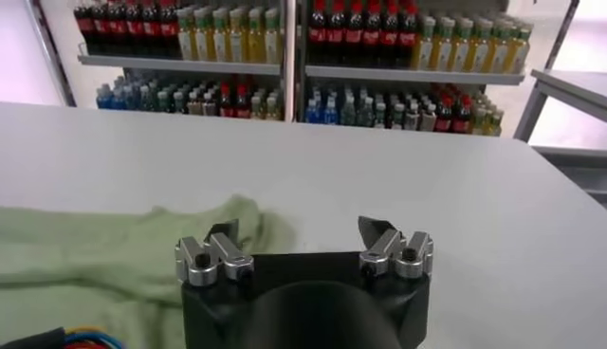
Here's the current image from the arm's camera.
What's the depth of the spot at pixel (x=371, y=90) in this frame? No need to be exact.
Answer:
1.53 metres.
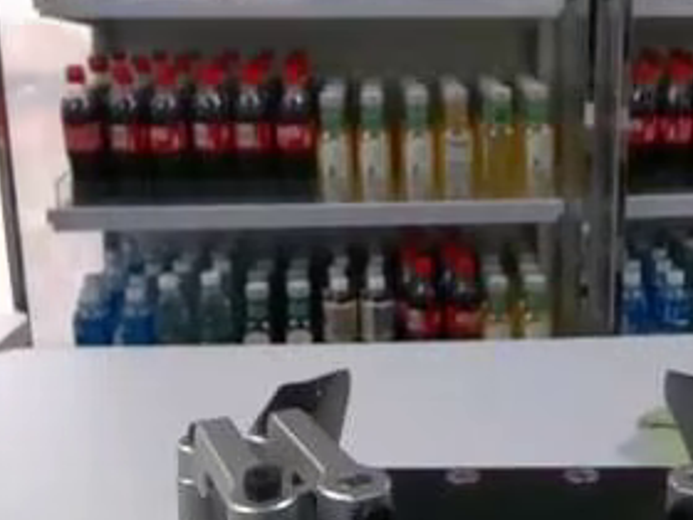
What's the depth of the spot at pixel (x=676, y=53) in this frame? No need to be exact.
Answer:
1.56 metres.
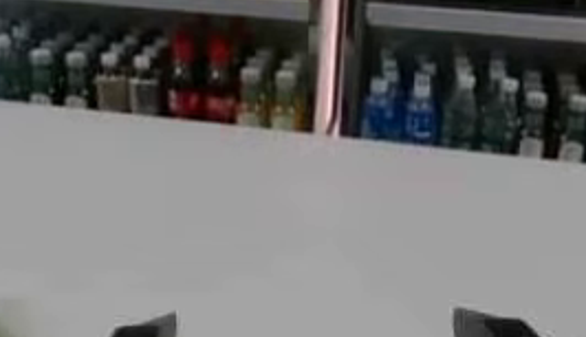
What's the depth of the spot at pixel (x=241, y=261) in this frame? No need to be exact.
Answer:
0.43 metres.
